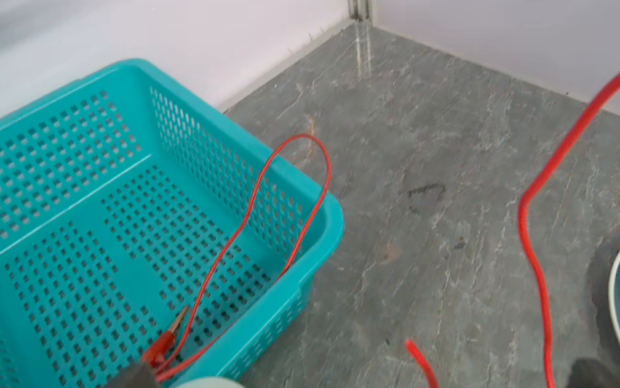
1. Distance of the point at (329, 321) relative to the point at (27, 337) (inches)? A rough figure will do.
~10 inches
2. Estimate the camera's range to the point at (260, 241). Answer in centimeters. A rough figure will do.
~41 centimeters
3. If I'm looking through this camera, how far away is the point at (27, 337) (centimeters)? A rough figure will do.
~40 centimeters
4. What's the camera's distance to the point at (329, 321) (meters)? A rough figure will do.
~0.36 meters
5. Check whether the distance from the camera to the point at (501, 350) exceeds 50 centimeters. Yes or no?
no
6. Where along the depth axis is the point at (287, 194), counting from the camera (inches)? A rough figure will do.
~13 inches
